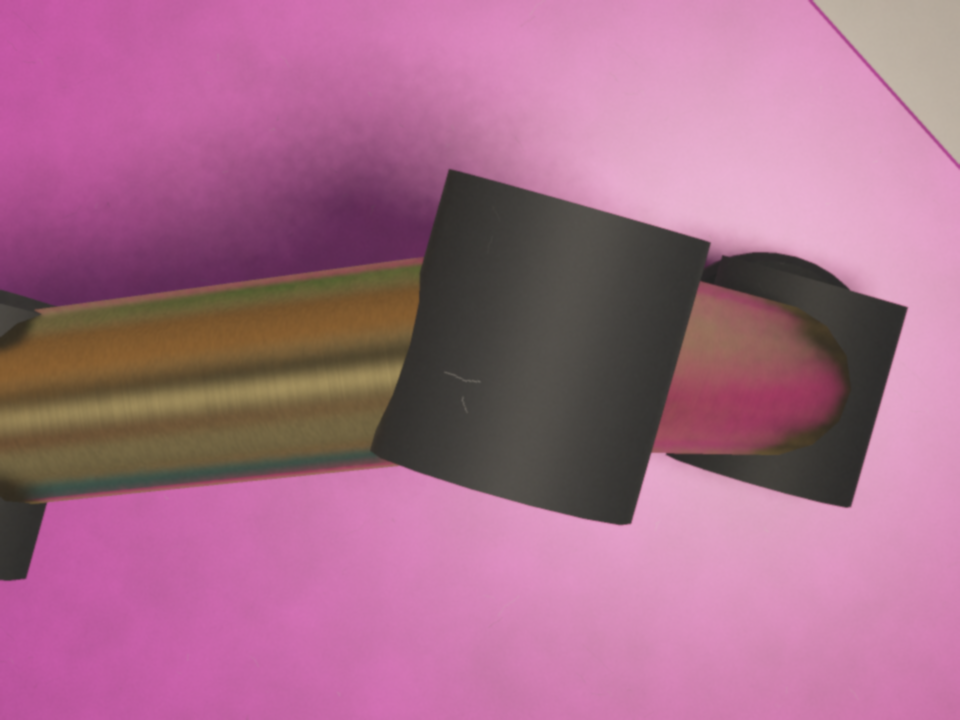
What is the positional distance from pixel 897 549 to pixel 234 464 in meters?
0.657

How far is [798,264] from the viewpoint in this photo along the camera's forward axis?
1.689 metres

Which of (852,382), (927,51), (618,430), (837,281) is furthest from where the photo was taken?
(927,51)

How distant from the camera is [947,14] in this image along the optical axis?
251.1 centimetres

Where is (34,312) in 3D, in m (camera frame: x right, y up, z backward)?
(-0.145, 0.015, -1.176)

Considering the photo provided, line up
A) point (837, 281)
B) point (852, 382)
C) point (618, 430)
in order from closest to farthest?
point (618, 430)
point (852, 382)
point (837, 281)

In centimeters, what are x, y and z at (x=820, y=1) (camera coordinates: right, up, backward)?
(23.6, 24.8, -251.2)

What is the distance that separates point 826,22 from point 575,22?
11.9cm

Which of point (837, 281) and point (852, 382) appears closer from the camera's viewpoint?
point (852, 382)

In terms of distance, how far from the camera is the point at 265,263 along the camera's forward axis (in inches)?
68.00

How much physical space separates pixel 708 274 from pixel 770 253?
31mm

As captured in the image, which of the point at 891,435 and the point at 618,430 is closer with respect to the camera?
the point at 618,430

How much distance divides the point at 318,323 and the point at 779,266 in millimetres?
615

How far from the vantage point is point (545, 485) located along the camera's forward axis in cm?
106.1

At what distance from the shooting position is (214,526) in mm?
1732

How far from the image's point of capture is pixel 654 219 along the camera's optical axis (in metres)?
1.724

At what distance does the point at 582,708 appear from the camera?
1733mm

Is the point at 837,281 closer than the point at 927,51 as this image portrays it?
Yes

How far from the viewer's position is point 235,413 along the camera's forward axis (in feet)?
3.667

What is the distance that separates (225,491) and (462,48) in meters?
0.239

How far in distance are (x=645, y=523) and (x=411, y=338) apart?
657 millimetres

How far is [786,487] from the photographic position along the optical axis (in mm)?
1508

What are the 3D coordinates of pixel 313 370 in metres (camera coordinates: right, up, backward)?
(-0.051, -0.003, -1.102)
